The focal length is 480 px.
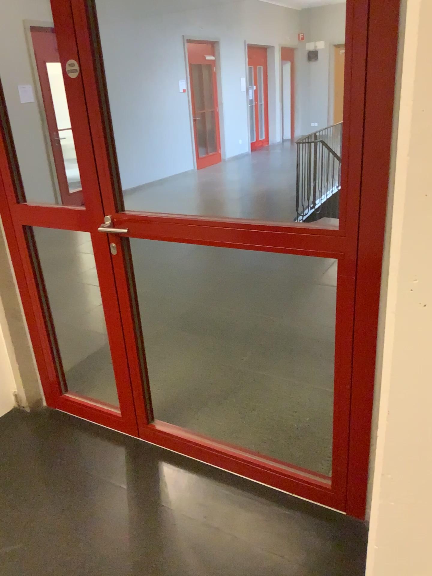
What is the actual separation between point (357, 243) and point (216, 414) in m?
1.34

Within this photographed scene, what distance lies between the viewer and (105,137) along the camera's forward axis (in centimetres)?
180

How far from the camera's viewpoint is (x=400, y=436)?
86 cm

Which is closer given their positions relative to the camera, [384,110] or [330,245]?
[384,110]

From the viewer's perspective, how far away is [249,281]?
4.00 m

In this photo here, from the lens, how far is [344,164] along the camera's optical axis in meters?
1.38

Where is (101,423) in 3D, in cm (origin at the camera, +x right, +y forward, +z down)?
(-56, 234, 69)

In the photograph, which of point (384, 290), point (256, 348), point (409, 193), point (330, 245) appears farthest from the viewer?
point (256, 348)

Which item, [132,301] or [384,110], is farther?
[132,301]

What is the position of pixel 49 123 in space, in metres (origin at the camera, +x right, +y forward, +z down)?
(-0.87, 2.52, -0.83)

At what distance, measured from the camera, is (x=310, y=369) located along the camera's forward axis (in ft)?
8.96

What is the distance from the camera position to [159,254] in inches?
189

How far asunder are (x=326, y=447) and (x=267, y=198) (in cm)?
253

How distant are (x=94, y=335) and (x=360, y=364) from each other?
6.47 ft

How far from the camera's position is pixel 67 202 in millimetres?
2625

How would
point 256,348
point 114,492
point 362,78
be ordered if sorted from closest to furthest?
point 362,78, point 114,492, point 256,348

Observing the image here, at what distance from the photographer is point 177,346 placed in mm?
3090

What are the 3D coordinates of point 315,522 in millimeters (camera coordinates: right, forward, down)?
(366, 1752, 879)

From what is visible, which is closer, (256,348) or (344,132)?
(344,132)

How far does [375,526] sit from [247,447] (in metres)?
1.22

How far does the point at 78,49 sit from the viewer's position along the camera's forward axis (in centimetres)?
165

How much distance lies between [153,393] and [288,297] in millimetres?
1468

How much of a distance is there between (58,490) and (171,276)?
2421 millimetres
